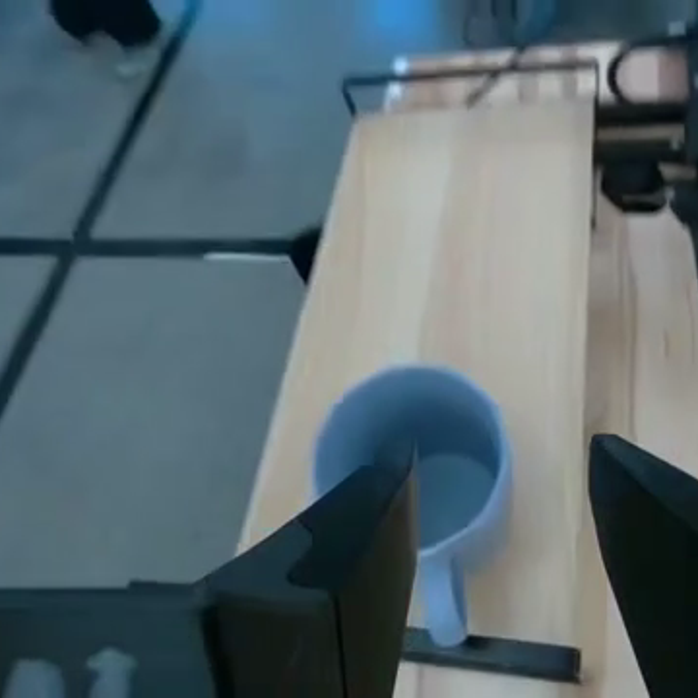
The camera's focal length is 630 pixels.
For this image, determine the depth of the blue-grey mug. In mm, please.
about 320 mm
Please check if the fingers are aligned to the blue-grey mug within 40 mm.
no
